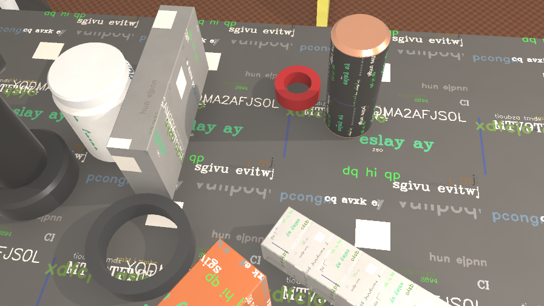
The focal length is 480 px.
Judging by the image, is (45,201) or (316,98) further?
(316,98)

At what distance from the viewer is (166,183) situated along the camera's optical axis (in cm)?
47.0

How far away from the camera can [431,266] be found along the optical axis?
1.454 feet

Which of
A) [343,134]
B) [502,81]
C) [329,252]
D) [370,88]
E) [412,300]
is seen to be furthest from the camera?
[502,81]

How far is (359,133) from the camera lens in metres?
0.514

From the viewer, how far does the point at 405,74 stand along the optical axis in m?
0.568

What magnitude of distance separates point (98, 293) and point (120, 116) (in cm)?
16.7

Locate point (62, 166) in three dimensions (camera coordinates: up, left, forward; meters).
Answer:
(-0.013, 0.211, 0.481)

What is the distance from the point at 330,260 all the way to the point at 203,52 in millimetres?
286

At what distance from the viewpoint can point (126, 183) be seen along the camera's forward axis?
0.506 metres

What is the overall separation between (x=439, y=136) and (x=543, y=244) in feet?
0.475

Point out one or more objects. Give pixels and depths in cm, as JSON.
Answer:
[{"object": "box", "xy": [161, 103], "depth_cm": 43.8}, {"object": "can", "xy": [355, 73], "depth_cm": 43.1}]

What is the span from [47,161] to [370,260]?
1.091 ft

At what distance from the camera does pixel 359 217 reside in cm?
47.3

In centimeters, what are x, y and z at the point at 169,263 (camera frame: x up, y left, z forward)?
(-10.0, 9.3, 43.2)

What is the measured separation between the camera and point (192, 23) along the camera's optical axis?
50.3 cm

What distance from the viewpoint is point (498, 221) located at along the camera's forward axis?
0.464m

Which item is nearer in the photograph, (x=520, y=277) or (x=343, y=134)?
(x=520, y=277)
